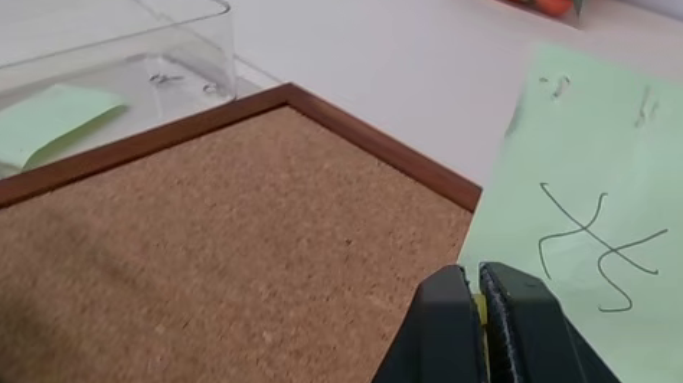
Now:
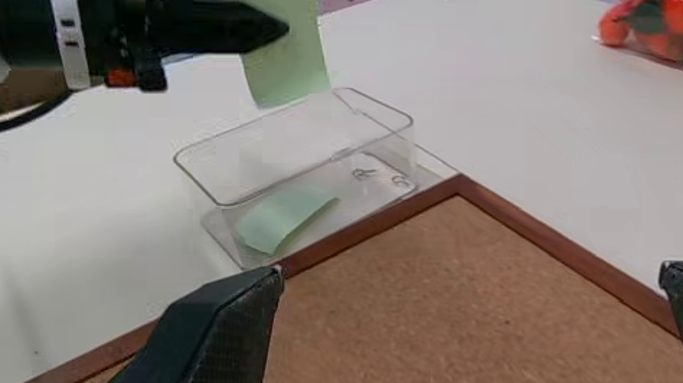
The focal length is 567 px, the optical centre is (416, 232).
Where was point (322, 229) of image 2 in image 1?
[101, 138]
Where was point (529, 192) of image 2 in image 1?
[372, 109]
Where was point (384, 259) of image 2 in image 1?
[186, 172]
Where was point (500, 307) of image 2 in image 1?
[339, 225]
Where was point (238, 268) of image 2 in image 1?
out of view
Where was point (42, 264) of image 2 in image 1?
out of view
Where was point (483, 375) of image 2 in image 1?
[317, 304]
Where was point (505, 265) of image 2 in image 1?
[344, 180]
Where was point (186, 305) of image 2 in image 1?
on the gripper
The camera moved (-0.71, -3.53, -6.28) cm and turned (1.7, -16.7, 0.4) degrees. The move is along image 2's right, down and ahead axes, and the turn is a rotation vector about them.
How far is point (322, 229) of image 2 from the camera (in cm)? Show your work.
In image 1: (101, 138)
Lens distortion: small
Without the rotation = (101, 138) rotated by (-1.7, 16.7, -0.4) degrees = (292, 166)
Parallax in y = 166 - 229 = -63 px
Pixels from centre = 166 - 232 = -66 px
Depth = (focal length * move down - pixels from centre * move ahead) / parallax = (567 * (-3.53) - (-66) * (-6.28)) / (-63) = (-2001.51 - 414.48) / (-63) = -2415.99 / (-63) = 38.3 cm
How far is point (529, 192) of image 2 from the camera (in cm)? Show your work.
In image 1: (372, 109)
Lens distortion: small
Without the rotation = (372, 109) rotated by (-1.7, 16.7, -0.4) degrees = (538, 124)
Parallax in y = 124 - 192 = -68 px
Pixels from centre = 124 - 232 = -108 px
Depth = (focal length * move down - pixels from centre * move ahead) / parallax = (567 * (-3.53) - (-108) * (-6.28)) / (-68) = (-2001.51 - 678.24) / (-68) = -2679.75 / (-68) = 39.4 cm
